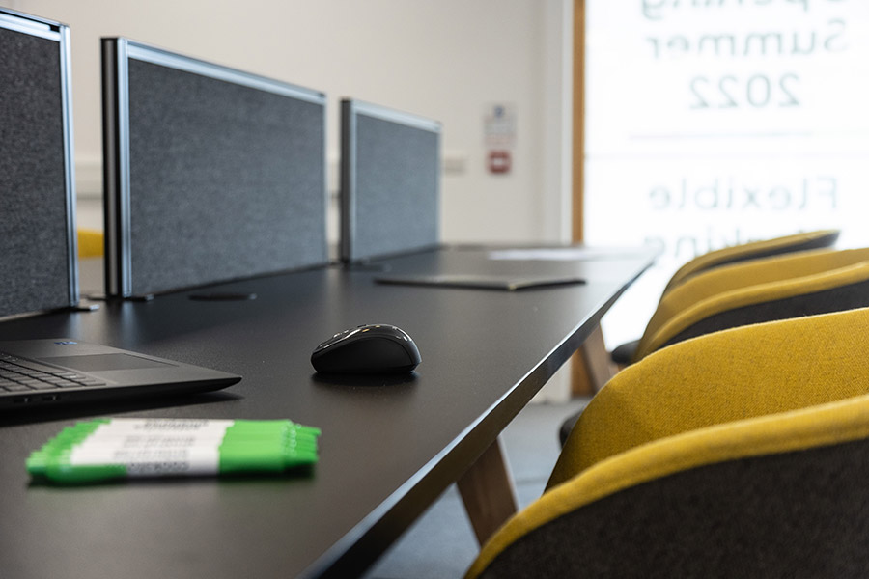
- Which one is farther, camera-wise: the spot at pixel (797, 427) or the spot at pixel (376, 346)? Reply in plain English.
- Of the spot at pixel (797, 427) and the spot at pixel (376, 346), the one with the larger depth is the spot at pixel (376, 346).
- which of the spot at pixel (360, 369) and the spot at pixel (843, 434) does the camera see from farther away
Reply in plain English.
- Measured from the camera, the farther of the spot at pixel (360, 369) and the spot at pixel (843, 434) is the spot at pixel (360, 369).
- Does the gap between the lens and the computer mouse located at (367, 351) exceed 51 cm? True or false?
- true
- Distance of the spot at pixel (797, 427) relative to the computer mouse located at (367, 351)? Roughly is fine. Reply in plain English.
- The estimated distance from the spot at pixel (797, 427) to the computer mouse located at (367, 351) is 36 cm.
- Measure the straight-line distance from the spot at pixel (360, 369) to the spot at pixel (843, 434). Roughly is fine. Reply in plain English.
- The spot at pixel (360, 369) and the spot at pixel (843, 434) sit about 39 cm from each other.
